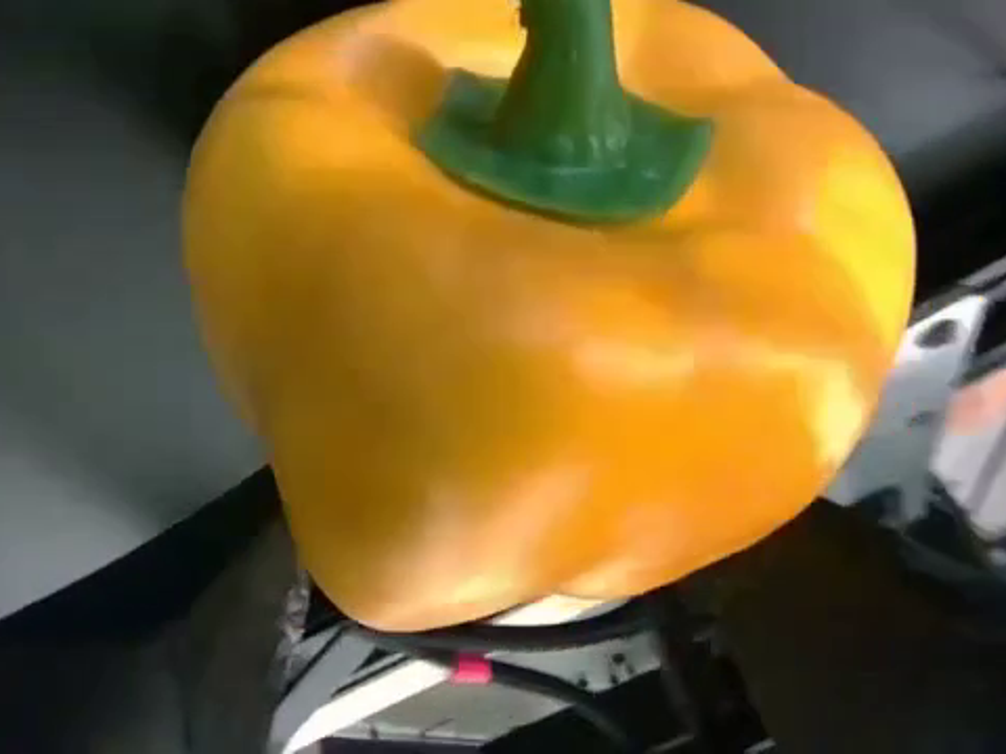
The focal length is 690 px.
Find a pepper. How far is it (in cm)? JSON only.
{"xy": [550, 244], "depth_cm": 6.6}
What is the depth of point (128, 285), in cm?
12.0
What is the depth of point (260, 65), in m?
0.079
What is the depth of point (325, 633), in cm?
20.6
